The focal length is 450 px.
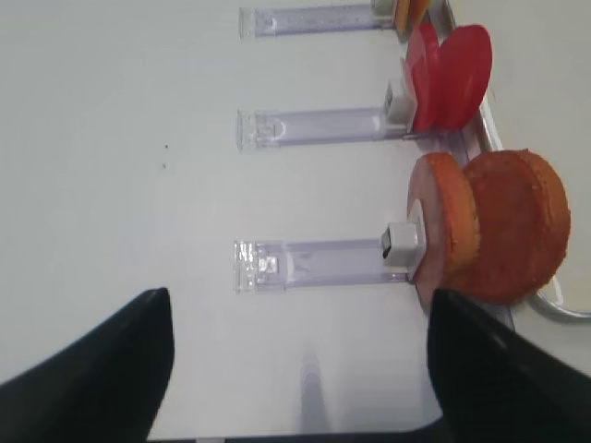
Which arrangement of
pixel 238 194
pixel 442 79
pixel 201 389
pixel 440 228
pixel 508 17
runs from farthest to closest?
pixel 508 17 → pixel 238 194 → pixel 442 79 → pixel 201 389 → pixel 440 228

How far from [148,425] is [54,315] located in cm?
26.1

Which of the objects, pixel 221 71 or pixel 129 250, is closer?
pixel 129 250

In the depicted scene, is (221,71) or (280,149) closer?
(280,149)

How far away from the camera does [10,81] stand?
1.437 ft

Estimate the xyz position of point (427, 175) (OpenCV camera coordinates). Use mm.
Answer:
(77, -15, 269)

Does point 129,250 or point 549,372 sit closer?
point 549,372

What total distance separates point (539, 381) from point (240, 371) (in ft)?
0.827

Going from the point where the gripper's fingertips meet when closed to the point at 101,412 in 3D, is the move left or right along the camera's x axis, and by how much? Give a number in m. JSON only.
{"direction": "left", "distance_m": 0.036}

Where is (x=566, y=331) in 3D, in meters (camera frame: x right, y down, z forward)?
(0.180, 0.087, 0.304)

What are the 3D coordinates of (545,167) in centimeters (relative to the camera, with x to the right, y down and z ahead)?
(14.0, -1.9, 25.7)

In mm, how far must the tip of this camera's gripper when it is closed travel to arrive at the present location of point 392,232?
185

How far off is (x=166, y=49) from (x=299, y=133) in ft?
0.558

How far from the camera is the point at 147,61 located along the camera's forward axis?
443 millimetres

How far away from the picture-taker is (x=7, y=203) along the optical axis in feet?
1.215

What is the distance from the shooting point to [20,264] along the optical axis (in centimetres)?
34.3

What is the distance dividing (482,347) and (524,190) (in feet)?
0.644

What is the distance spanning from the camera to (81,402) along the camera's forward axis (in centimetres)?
7.3

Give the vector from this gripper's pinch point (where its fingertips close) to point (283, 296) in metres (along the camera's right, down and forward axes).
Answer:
(-0.010, 0.040, 0.201)

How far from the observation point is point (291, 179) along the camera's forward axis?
369mm

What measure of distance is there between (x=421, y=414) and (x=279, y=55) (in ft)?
1.077

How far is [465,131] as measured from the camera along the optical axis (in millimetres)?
381

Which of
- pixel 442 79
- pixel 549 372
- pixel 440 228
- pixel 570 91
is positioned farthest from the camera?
pixel 570 91

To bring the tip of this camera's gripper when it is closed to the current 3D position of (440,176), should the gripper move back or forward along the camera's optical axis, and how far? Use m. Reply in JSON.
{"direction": "forward", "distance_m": 0.131}

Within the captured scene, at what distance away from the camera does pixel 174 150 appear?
0.388 metres

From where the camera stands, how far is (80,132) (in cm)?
40.3

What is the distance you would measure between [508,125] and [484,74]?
0.292 ft
